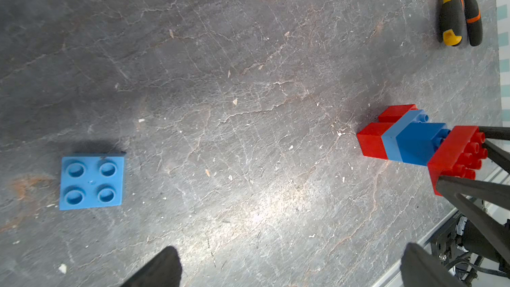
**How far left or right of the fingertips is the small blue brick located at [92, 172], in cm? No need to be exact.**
left 13 cm

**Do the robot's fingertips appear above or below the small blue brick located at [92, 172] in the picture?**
below

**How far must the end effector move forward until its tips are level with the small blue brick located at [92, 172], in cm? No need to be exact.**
roughly 6 cm

